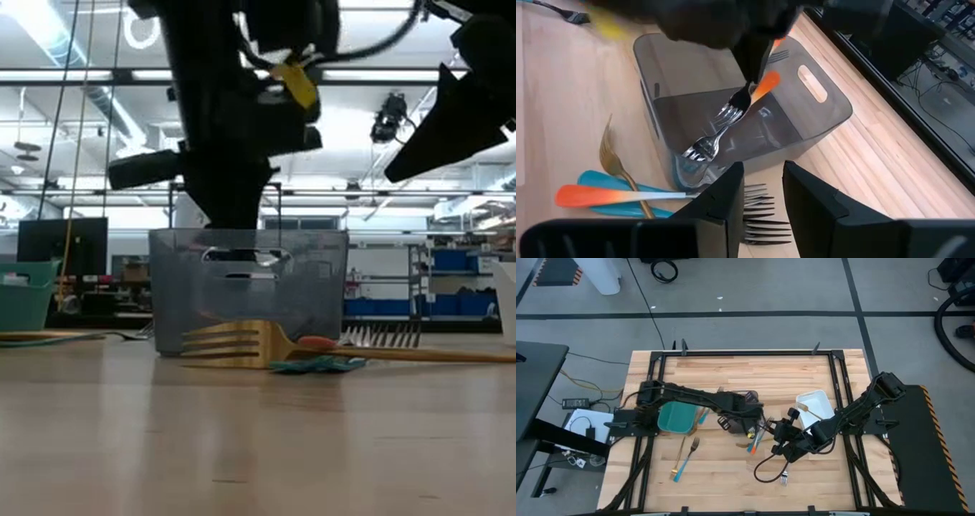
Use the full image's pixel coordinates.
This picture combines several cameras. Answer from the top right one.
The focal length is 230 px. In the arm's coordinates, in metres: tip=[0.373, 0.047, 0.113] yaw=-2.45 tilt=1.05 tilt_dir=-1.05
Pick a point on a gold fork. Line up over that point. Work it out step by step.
Gold fork: pixel (613, 154)
Going straight down, the gripper lands at: (713, 237)
Offset right in the picture ~ -0.097 m
Offset up in the picture ~ 0.054 m
Picture right, in the arm's axes = (cos(yaw), sin(yaw)) = (cos(-2.45), sin(-2.45)) = (-0.770, -0.638)
Picture up, in the arm's axes = (-sin(yaw), cos(yaw)) = (0.638, -0.770)
Move = offset right * picture right + offset up * picture up = -0.097 * (-0.770, -0.638) + 0.054 * (0.638, -0.770) = (0.109, 0.020) m
Target = tip + move = (0.373, 0.047) + (0.109, 0.020) = (0.482, 0.067) m
Length of the move = sqrt(0.109**2 + 0.020**2) = 0.111 m
Lined up already (within 0.02 m)? 0.111 >= 0.02, so no
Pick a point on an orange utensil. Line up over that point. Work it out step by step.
Orange utensil: pixel (609, 195)
Going straight down, the gripper lands at: (713, 237)
Offset right in the picture ~ -0.090 m
Offset up in the picture ~ 0.021 m
Picture right, in the arm's axes = (cos(yaw), sin(yaw)) = (cos(-2.45), sin(-2.45)) = (-0.770, -0.638)
Picture up, in the arm's axes = (-sin(yaw), cos(yaw)) = (0.638, -0.770)
Move = offset right * picture right + offset up * picture up = -0.090 * (-0.770, -0.638) + 0.021 * (0.638, -0.770) = (0.083, 0.041) m
Target = tip + move = (0.373, 0.047) + (0.083, 0.041) = (0.456, 0.088) m
Length of the move = sqrt(0.083**2 + 0.041**2) = 0.093 m
Lined up already (within 0.02 m)? 0.093 >= 0.02, so no
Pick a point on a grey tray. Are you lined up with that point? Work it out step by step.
Grey tray: pixel (817, 107)
Going straight down, the gripper lands at: (713, 237)
Offset right in the picture ~ 0.108 m
Offset up in the picture ~ 0.146 m
Picture right, in the arm's axes = (cos(yaw), sin(yaw)) = (cos(-2.45), sin(-2.45)) = (-0.770, -0.638)
Picture up, in the arm's axes = (-sin(yaw), cos(yaw)) = (0.638, -0.770)
Move = offset right * picture right + offset up * picture up = 0.108 * (-0.770, -0.638) + 0.146 * (0.638, -0.770) = (0.010, -0.181) m
Target = tip + move = (0.373, 0.047) + (0.010, -0.181) = (0.383, -0.134) m
Length of the move = sqrt(0.010**2 + (-0.181)**2) = 0.181 m
Lined up (within 0.02 m)? 0.181 >= 0.02, so no
